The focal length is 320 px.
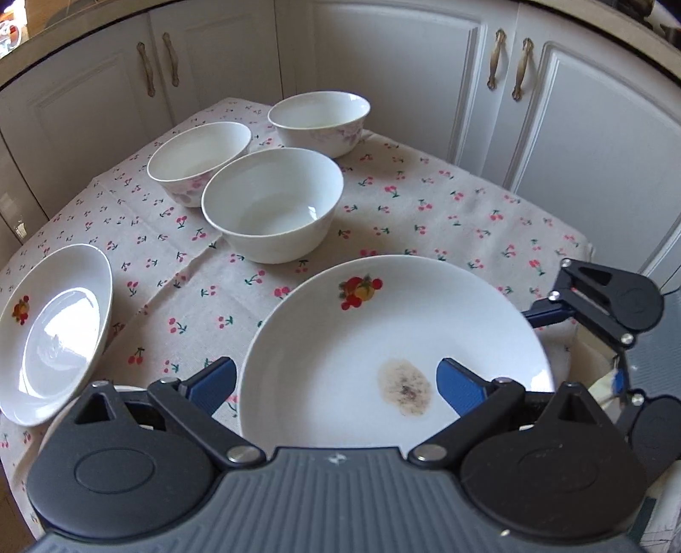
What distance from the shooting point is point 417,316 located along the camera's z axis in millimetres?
205

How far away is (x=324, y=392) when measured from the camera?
0.18 meters

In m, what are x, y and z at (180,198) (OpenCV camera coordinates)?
(-0.146, -0.081, 0.262)

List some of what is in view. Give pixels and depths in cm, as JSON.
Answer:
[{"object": "brownish stain", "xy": [404, 391], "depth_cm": 18.0}, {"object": "cherry tablecloth", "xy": [426, 204], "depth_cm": 28.1}]

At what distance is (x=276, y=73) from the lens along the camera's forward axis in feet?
2.54

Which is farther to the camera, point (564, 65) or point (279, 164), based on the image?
point (564, 65)

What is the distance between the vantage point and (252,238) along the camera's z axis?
193 mm

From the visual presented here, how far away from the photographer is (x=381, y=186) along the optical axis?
0.30 metres

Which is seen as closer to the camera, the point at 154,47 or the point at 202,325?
the point at 202,325

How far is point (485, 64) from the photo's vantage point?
1.542 feet

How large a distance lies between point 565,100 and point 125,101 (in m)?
0.89

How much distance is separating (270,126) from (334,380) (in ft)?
1.13

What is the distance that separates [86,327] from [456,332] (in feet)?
0.97

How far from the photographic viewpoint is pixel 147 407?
0.09 meters

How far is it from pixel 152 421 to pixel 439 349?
16.6 centimetres

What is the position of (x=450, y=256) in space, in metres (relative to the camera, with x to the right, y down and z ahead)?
(0.092, -0.024, 0.246)

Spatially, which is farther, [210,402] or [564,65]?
[564,65]

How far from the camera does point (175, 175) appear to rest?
0.29 meters
